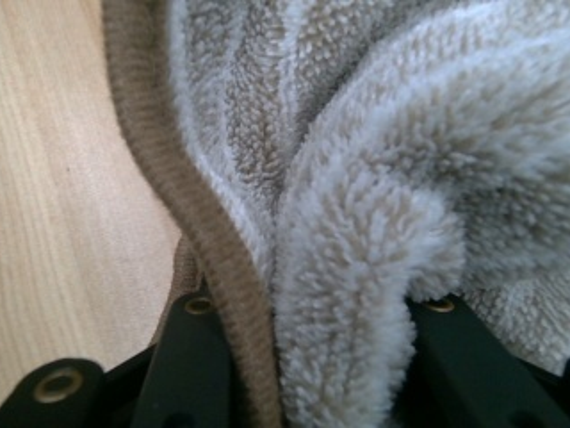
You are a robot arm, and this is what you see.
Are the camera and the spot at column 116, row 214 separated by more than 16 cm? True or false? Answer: False.
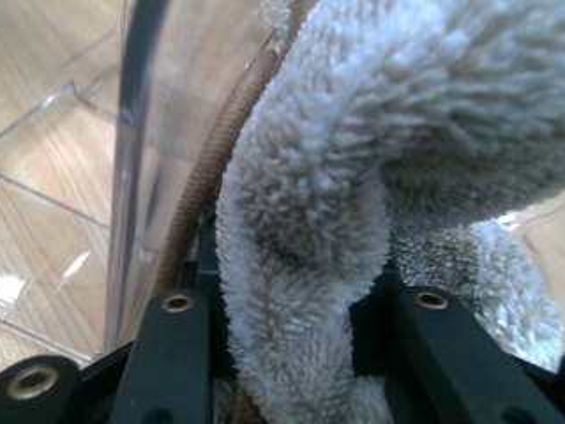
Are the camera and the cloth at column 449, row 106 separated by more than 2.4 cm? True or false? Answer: True.
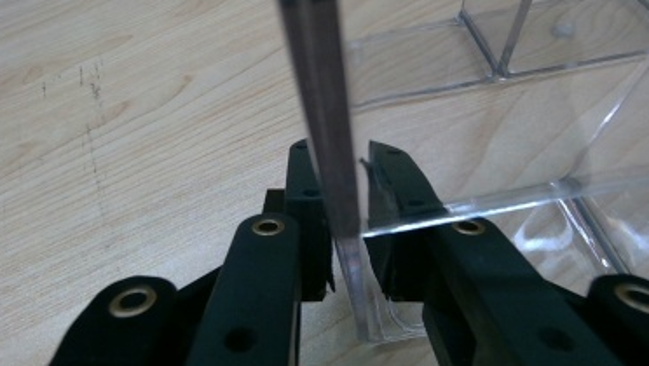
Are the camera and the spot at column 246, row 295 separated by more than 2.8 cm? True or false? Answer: True.
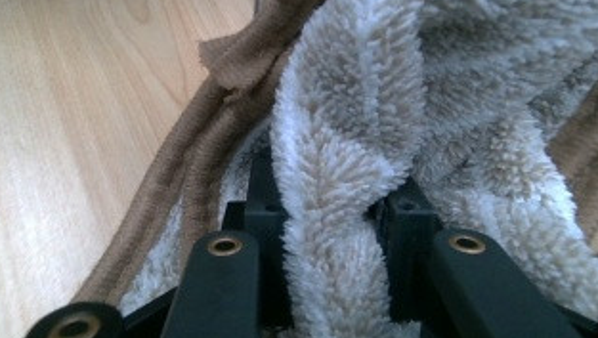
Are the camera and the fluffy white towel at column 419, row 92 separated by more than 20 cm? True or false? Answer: False.
